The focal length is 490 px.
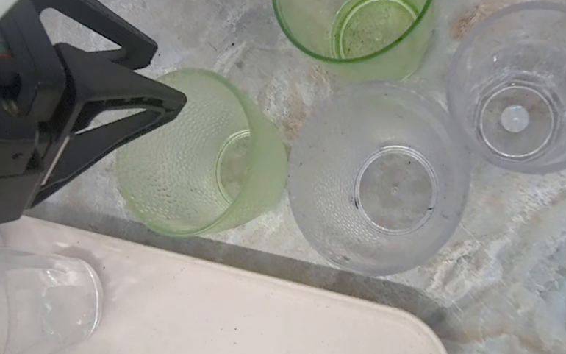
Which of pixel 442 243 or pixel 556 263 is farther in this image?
pixel 556 263

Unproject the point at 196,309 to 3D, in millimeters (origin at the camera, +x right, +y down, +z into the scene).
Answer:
(-52, 75, 305)

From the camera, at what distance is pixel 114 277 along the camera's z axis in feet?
1.076

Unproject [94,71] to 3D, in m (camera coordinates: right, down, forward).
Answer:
(-0.065, -0.034, 0.173)

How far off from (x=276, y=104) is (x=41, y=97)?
16.8cm

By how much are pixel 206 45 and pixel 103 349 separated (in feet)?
0.638

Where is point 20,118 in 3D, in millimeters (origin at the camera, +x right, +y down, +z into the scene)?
(-74, -16, 143)

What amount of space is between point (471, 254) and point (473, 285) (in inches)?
0.58

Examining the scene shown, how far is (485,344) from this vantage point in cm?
24.9

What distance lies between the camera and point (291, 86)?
302 mm

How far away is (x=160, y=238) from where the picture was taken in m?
0.323

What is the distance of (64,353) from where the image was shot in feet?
1.103

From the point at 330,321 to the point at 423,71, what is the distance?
0.463 feet

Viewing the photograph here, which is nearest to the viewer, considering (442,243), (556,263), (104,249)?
(442,243)

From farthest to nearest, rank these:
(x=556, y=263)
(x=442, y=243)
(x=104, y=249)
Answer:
(x=104, y=249) → (x=556, y=263) → (x=442, y=243)

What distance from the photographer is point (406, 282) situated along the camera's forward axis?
0.266m

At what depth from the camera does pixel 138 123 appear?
8.82 inches

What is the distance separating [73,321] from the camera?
0.310m

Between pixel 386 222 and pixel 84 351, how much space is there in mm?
211

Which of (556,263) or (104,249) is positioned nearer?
(556,263)

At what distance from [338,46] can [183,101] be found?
0.342ft

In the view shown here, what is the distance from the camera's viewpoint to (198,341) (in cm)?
30.3
